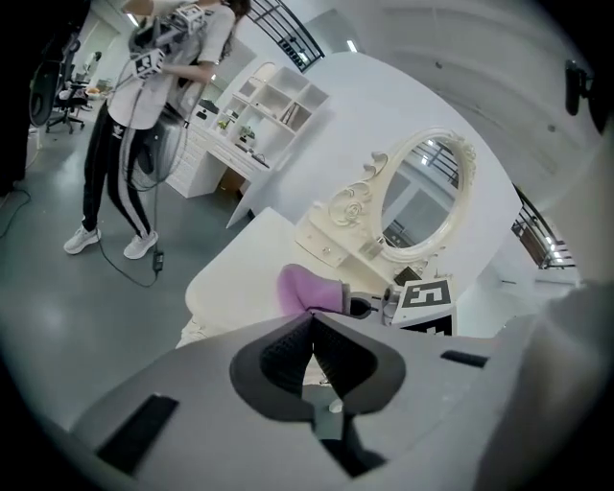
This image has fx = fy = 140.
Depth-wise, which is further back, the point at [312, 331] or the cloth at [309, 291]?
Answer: That's the cloth.
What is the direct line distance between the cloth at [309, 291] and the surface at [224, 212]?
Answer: Around 1.9m.
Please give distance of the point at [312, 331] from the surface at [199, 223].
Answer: Roughly 1.6m.
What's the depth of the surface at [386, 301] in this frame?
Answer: Looks like 0.2m.
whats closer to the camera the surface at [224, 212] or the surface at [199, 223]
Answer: The surface at [199, 223].
